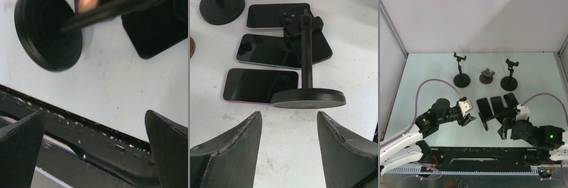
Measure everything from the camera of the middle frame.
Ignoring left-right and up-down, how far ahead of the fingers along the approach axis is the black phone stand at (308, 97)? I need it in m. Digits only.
0.052
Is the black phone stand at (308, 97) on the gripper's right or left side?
right
